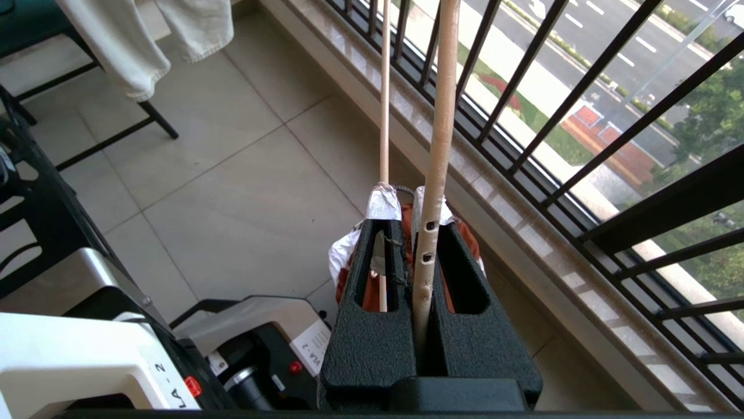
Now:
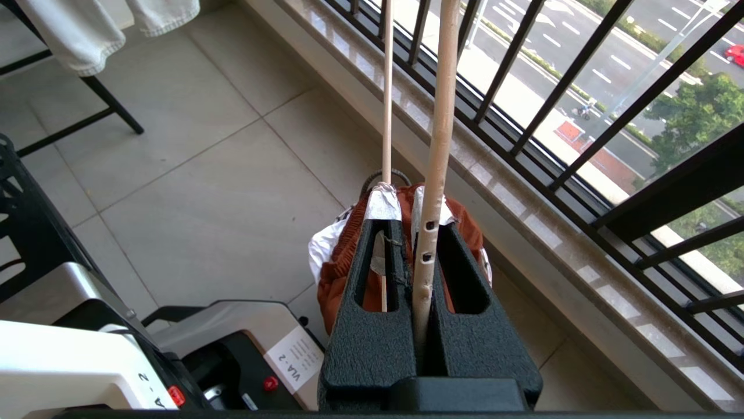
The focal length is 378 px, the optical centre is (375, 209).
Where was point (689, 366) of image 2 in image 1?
[656, 364]
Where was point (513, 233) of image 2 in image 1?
[509, 241]
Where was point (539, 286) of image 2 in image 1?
[532, 287]
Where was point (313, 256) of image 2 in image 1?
[333, 262]
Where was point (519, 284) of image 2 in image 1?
[516, 284]
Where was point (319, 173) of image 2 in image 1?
[337, 178]
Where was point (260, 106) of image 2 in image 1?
[283, 113]
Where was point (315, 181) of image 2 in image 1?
[333, 186]
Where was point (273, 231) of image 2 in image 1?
[295, 231]
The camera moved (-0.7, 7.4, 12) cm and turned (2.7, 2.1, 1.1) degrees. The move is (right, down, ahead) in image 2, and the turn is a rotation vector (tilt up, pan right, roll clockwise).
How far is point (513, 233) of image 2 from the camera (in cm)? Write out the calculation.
Match in image 1: (509, 241)
Lens distortion: small
With the camera's turn undone = (509, 241) rotated by (-2.7, -2.1, -1.1) degrees = (495, 256)
Shift in y = 256 - 233 = 23 px
Pixels from centre = 256 - 209 = 47 px
Depth = (focal length × move down - pixels from centre × move ahead) / shift = (378 × 7.4 - 47 × 12) / 23 = (2797.2 - 564) / 23 = 2233.2 / 23 = 97.1 cm
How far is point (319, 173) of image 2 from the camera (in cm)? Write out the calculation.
Match in image 1: (337, 178)
Lens distortion: small
With the camera's turn undone = (337, 178) rotated by (-2.7, -2.1, -1.1) degrees = (323, 197)
Shift in y = 197 - 173 = 24 px
Pixels from centre = 197 - 209 = -12 px
Depth = (focal length × move down - pixels from centre × move ahead) / shift = (378 × 7.4 - (-12) × 12) / 24 = (2797.2 - (-144)) / 24 = 2941.2 / 24 = 122.5 cm
